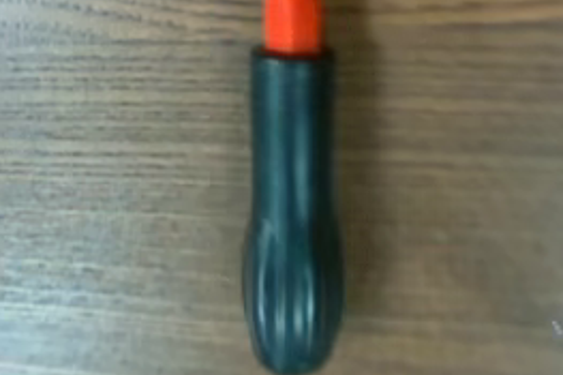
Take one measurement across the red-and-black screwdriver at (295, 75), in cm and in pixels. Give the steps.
Actual size ≈ 1.6 cm
Edge pixels: (253, 75), (332, 75)
Size in the image = 332 - 253 = 79 px
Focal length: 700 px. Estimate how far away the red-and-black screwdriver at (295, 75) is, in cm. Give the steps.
Distance = focal length × actual size / size in the image = 700 × 1.6 / 79 = 14.2 cm
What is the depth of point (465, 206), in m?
0.160
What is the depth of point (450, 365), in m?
0.175
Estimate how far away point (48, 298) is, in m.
0.181
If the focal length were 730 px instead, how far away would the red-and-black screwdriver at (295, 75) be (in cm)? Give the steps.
Distance = focal length × actual size / size in the image = 730 × 1.6 / 79 = 14.8 cm
